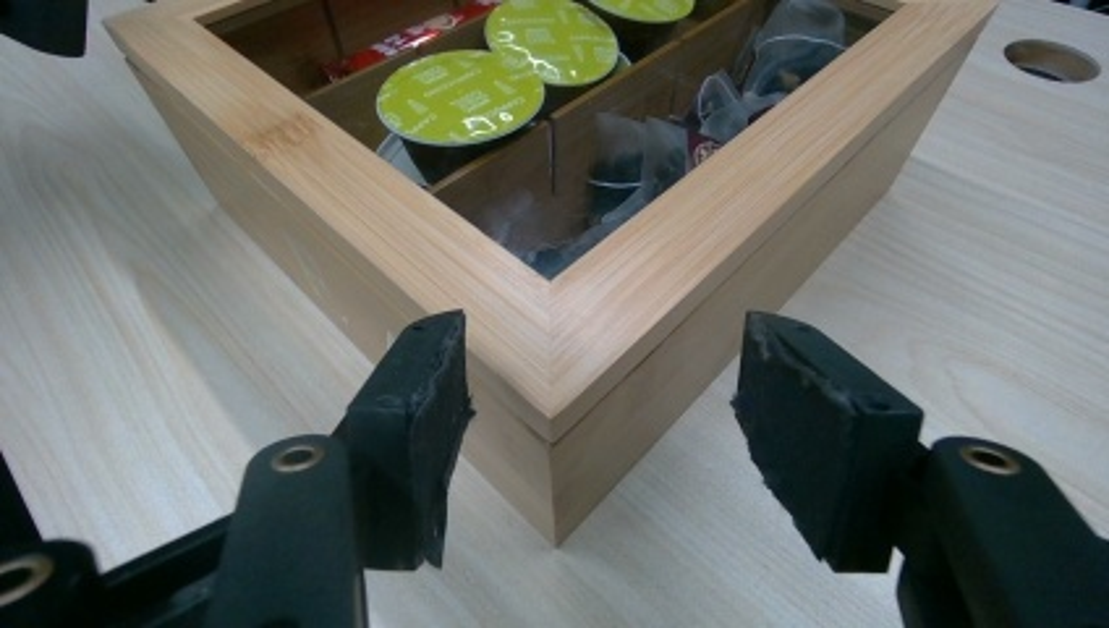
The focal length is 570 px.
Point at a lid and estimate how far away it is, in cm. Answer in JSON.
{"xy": [459, 98], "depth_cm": 17.8}
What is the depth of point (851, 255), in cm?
24.6
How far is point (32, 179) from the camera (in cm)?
28.8
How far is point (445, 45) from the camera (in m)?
0.22
